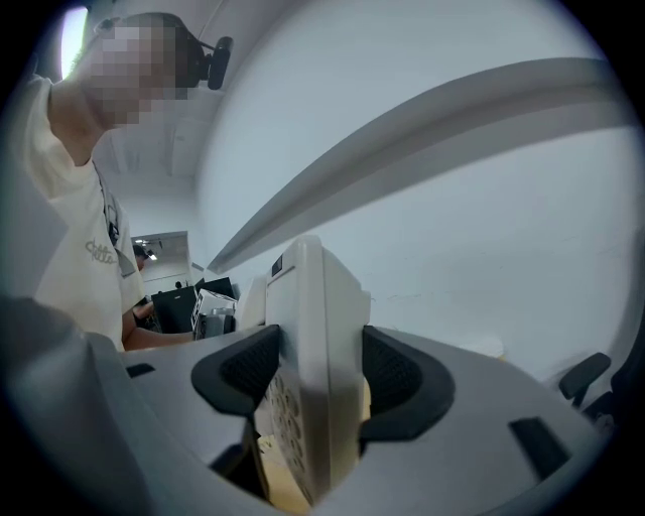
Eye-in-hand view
1. Let me check the distance from the spot at (394, 216) to the spot at (278, 235). (Unit: millimeters) Format: JSON
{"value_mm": 675}
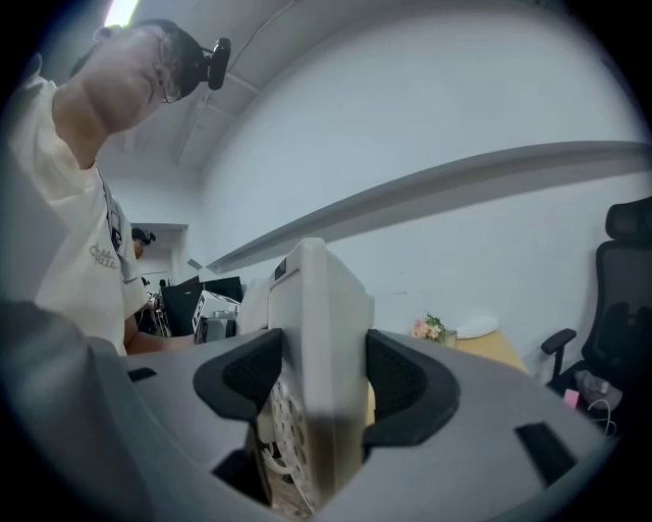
2. Let me check the distance from the spot at (387, 138) to the spot at (354, 150). (Unit: millimeters) Format: JSON
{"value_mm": 171}
